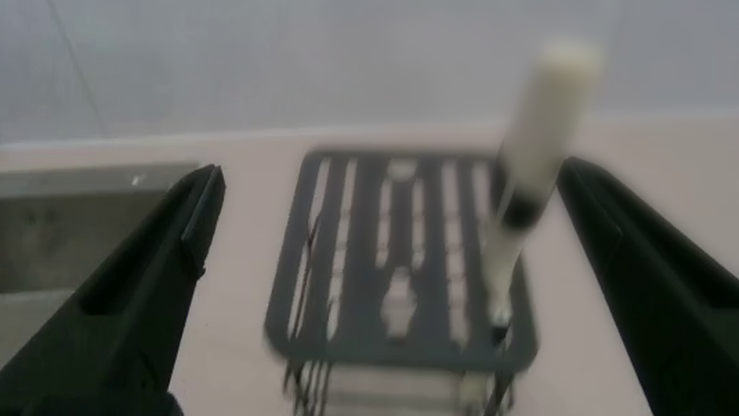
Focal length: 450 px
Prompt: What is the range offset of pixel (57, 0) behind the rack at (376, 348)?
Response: 376mm.

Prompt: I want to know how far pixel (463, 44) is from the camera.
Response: 624mm, roughly.

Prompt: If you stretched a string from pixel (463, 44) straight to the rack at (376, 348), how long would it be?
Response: Estimated: 541mm.

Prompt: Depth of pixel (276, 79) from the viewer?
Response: The camera is 632mm from pixel (276, 79).

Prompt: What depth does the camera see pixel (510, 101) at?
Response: Estimated at 680mm.

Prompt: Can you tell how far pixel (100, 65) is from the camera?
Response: I'd estimate 606mm.

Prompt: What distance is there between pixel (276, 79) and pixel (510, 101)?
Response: Close to 345mm.

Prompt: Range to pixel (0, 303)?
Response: About 632mm.

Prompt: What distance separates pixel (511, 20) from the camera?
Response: Somewhere near 609mm.

